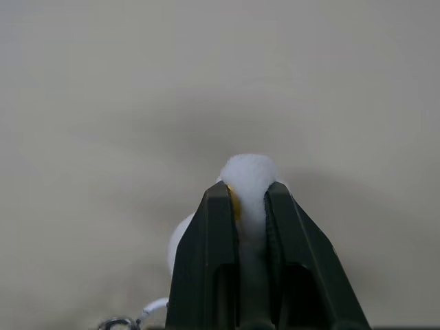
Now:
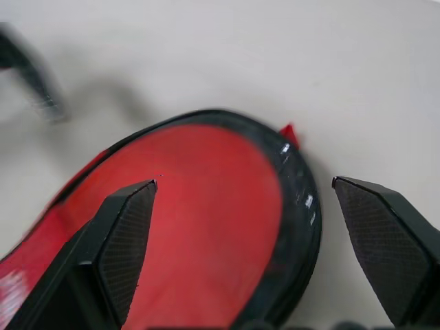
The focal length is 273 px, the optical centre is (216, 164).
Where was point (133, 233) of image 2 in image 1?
on the gripper
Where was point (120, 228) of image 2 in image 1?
on the gripper
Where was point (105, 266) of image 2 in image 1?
on the gripper
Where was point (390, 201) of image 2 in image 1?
on the gripper
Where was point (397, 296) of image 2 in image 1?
on the gripper
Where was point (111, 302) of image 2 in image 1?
on the gripper
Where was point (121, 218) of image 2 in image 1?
on the gripper
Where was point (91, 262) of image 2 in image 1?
on the gripper
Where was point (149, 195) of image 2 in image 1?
on the gripper
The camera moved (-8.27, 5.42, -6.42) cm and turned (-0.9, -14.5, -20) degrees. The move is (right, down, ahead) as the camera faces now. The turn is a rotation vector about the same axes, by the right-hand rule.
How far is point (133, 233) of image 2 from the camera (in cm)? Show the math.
Same point in image 1: it moves with the camera, so can't triangulate
Estimated depth: about 7.7 cm
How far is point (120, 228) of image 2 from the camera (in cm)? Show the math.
Same point in image 1: it moves with the camera, so can't triangulate
Estimated depth: about 6.9 cm
